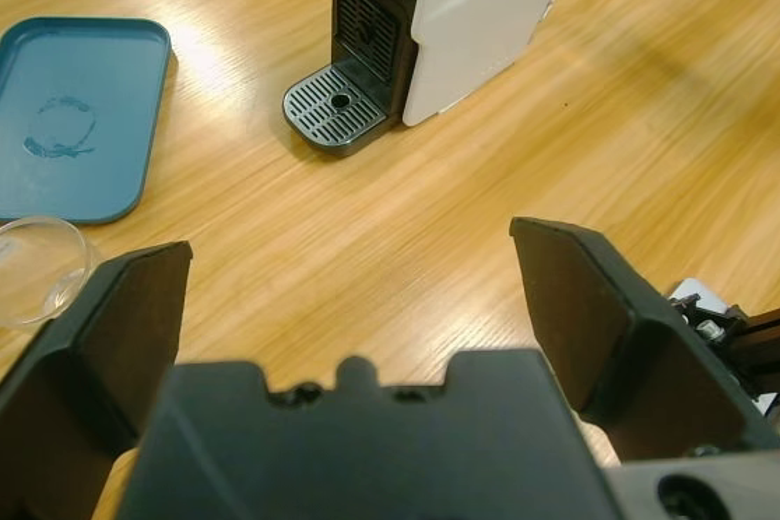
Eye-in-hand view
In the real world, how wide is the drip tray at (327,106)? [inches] Approximately 3.4 in.
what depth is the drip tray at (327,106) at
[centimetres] It's roughly 39.0 cm from the lens.
